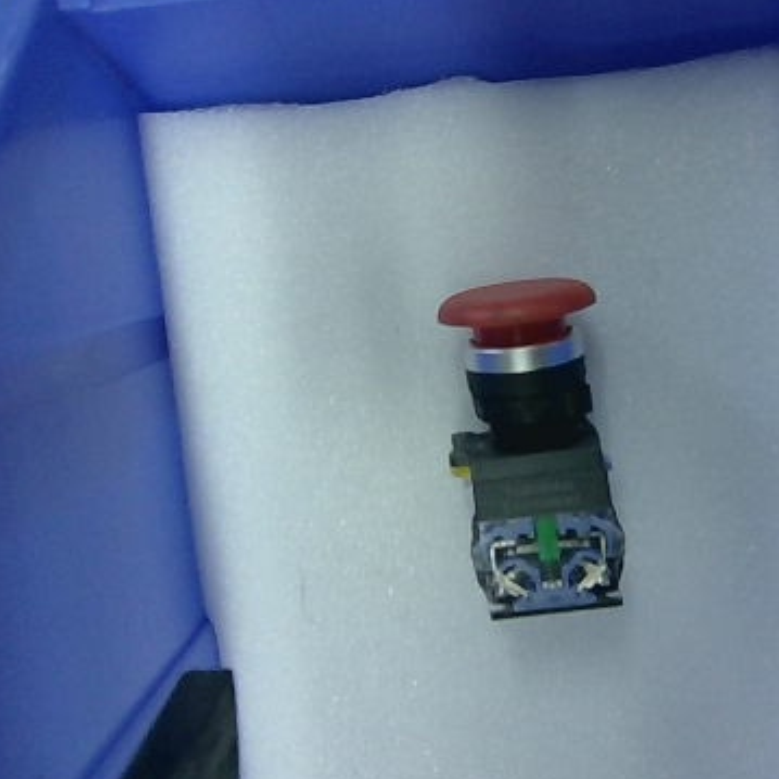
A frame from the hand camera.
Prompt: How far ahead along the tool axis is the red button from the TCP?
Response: 7.5 cm

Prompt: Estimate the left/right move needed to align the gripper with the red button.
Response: 0.4 cm left

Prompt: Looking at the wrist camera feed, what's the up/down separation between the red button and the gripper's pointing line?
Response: 5.2 cm up

